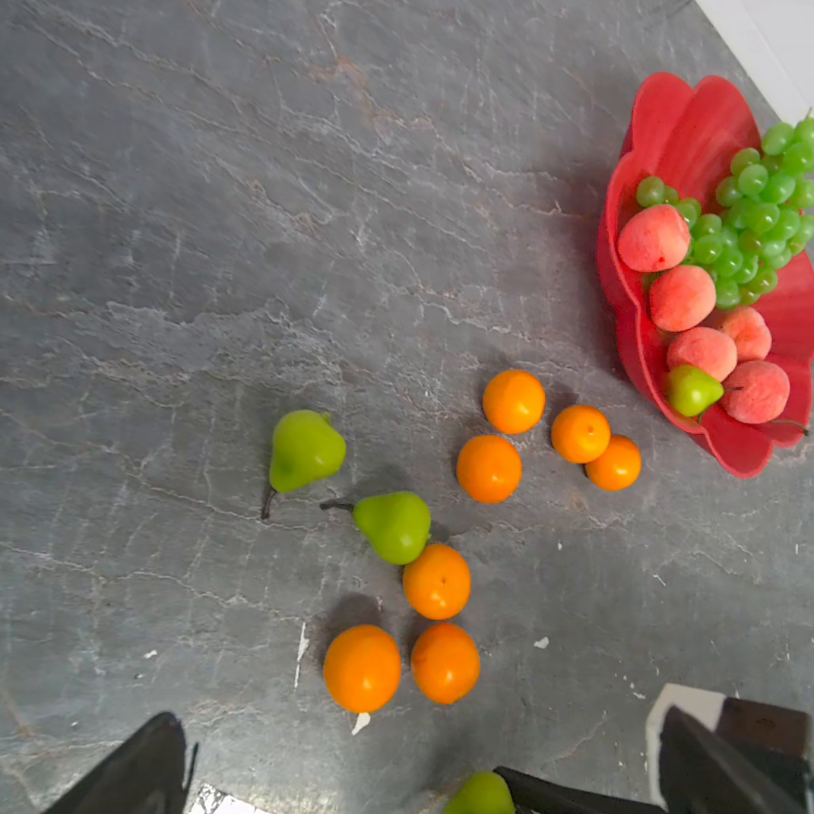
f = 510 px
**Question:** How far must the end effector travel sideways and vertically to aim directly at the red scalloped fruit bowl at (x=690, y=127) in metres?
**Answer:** That's 0.190 metres to the right and 0.111 metres up.

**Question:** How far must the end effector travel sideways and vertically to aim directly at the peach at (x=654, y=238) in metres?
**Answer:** That's 0.148 metres to the right and 0.049 metres up.

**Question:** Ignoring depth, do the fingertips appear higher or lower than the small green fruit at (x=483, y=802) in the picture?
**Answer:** In the picture, the fingertips appear higher than the small green fruit at (x=483, y=802).

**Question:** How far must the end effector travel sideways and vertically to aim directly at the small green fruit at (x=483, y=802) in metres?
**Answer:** That's 0.026 metres to the right and 0.149 metres down.

